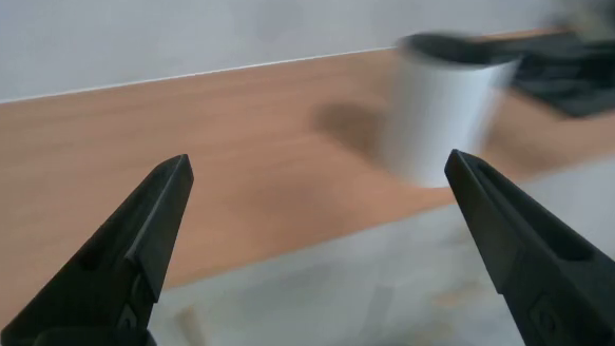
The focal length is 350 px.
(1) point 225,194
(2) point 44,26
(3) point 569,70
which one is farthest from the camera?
(3) point 569,70

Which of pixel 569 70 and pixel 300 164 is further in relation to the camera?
pixel 569 70

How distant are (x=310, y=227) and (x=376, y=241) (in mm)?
143

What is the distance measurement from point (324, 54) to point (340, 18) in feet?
0.341

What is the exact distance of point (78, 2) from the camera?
0.693m

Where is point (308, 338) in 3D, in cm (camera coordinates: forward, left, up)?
(75.4, -0.2, -37.0)

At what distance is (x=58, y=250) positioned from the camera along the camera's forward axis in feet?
1.411

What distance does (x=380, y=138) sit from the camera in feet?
2.032

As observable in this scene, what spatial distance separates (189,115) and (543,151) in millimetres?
704

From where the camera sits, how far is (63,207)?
0.489 m

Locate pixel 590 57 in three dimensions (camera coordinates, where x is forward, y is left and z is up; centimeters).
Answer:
(103.2, -83.6, 34.2)

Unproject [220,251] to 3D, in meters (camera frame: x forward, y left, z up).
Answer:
(0.440, 0.113, -0.103)

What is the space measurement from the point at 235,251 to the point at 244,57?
2.062ft

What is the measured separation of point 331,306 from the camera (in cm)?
68.1

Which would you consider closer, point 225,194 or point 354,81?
point 225,194

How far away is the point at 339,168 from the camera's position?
588 millimetres

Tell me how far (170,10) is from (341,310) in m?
0.770

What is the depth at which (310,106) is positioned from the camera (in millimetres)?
758

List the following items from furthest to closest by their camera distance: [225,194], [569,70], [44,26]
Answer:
1. [569,70]
2. [44,26]
3. [225,194]

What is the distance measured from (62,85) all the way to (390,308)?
37.05 inches

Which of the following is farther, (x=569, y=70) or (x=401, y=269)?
(x=569, y=70)

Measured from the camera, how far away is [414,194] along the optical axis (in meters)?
0.545

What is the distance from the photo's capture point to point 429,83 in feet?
1.550
